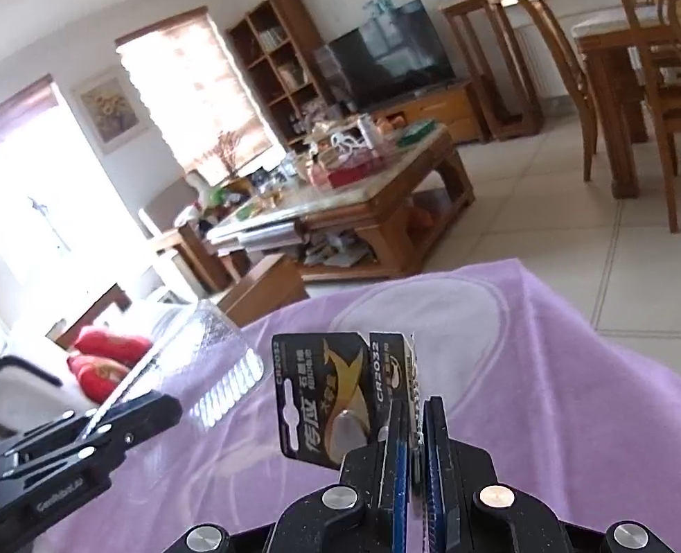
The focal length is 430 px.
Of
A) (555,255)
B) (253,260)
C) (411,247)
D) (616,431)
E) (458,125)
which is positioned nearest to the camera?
(616,431)

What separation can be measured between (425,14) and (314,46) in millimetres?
1270

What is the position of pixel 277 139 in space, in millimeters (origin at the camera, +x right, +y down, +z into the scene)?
(-702, -1461, 4410)

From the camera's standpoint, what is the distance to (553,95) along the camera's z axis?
9.282 feet

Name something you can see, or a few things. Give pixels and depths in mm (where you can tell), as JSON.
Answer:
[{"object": "table", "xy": [580, 404], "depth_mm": 193}, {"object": "tray", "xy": [206, 355]}, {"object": "black coin-battery card", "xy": [330, 397], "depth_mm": 146}]

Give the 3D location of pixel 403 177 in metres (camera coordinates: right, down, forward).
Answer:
(0.269, -0.442, 1.847)

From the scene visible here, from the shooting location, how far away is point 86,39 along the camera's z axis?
9.844 ft

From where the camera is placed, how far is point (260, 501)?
264 mm

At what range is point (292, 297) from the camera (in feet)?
3.865

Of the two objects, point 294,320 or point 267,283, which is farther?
point 267,283

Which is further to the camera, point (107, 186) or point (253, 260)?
point (107, 186)

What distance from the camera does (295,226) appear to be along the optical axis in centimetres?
205.6

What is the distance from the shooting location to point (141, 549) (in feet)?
0.906

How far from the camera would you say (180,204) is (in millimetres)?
3552

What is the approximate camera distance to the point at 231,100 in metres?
4.066

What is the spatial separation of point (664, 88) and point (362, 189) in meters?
1.284

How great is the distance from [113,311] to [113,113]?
1.812 metres

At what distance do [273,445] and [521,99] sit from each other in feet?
10.387
